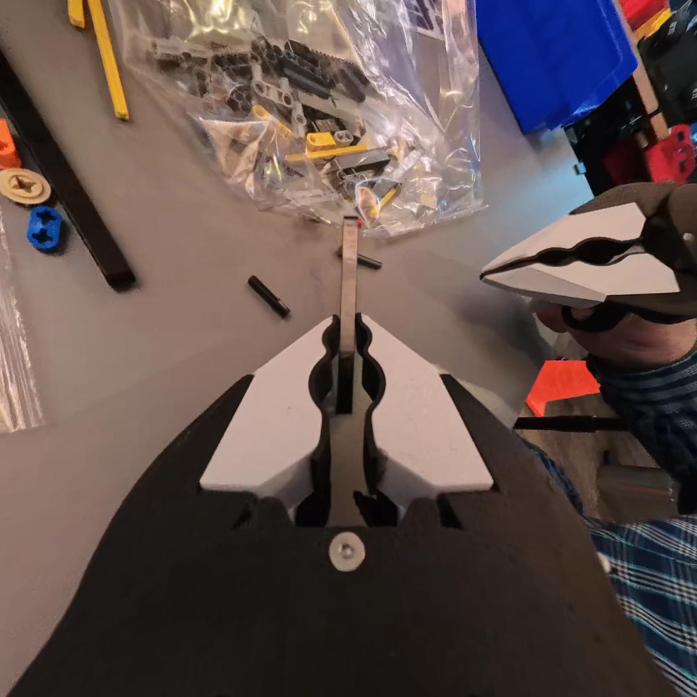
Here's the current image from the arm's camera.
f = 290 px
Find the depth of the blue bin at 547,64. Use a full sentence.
In camera coordinates, the blue bin at 547,64 has a depth of 34.4 cm.
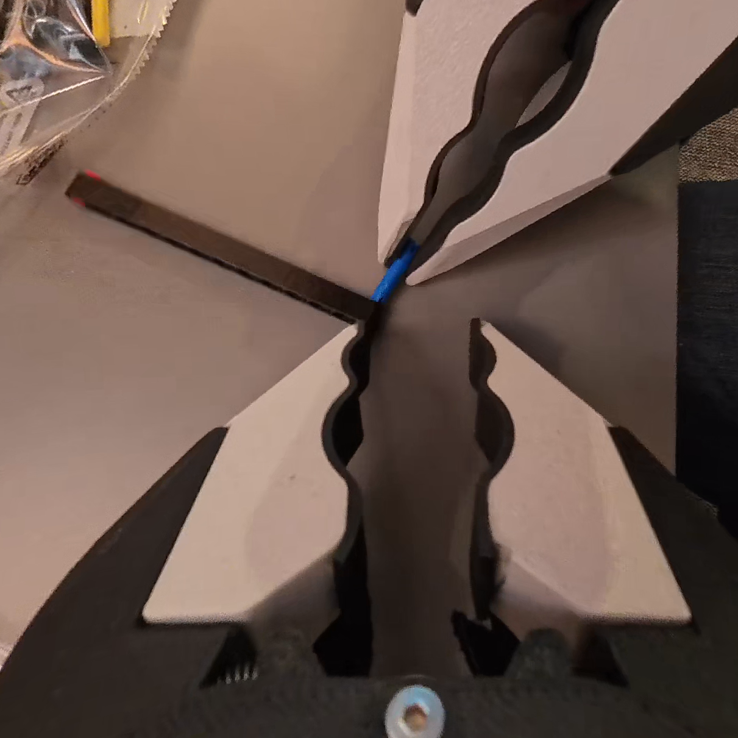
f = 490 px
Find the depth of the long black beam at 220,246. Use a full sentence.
In camera coordinates, the long black beam at 220,246 has a depth of 16.0 cm.
